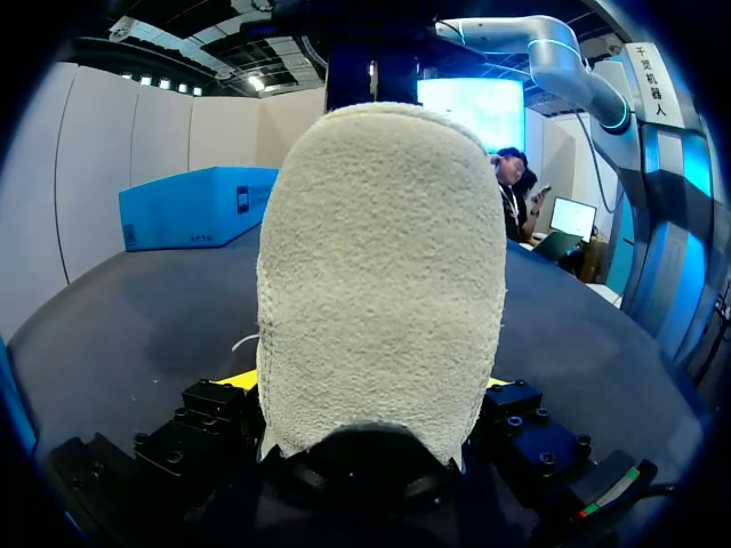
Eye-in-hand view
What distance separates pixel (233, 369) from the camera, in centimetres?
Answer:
Somewhere near 13.2 centimetres.
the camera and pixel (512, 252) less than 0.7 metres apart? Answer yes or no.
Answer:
yes
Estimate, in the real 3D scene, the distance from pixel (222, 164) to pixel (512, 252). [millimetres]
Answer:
Roughly 2638 millimetres in a straight line.
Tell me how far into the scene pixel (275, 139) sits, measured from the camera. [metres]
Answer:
Approximately 2.155 metres.
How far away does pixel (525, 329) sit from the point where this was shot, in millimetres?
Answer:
About 186 millimetres from the camera.
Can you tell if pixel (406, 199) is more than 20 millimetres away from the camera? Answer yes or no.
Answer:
yes
